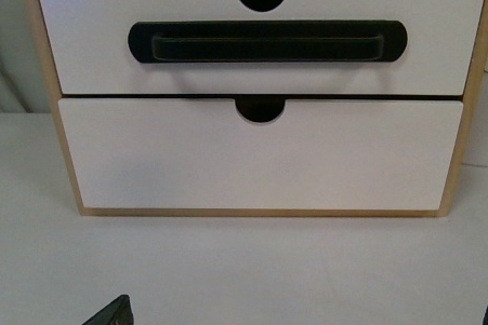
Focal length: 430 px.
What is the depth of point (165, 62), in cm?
32.4
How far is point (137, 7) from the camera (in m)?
0.309
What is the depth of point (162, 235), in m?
0.384
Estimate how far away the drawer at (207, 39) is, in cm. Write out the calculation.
Real span: about 31.9 cm
Opposite edges: (49, 39), (474, 39)
Span in the image = 474 - 49 = 425 px
Depth = focal length * real span / span in the image = 430 * 31.9 / 425 = 32.3 cm
